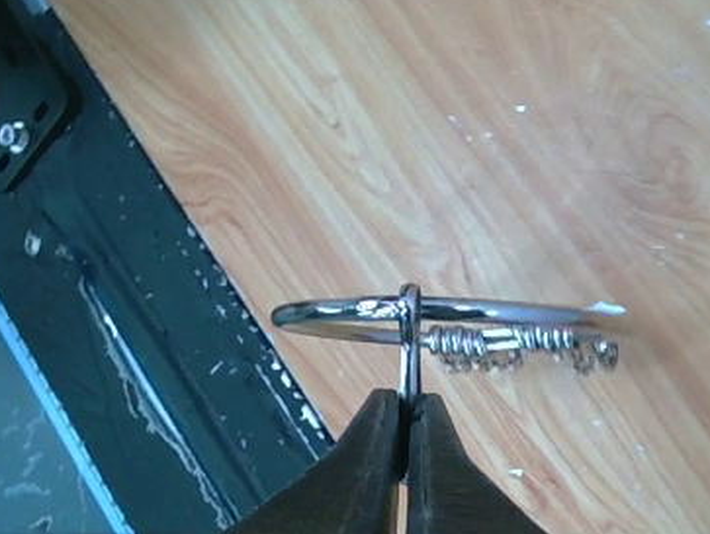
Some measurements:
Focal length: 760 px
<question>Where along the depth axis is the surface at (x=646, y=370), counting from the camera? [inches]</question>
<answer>It's roughly 9.6 inches from the lens.</answer>
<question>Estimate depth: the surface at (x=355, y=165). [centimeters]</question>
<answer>Roughly 30.0 centimeters from the viewpoint.</answer>
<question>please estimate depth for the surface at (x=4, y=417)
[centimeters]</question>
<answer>It's about 40.5 centimeters away.</answer>
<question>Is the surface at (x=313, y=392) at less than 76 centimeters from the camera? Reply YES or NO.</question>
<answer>YES</answer>
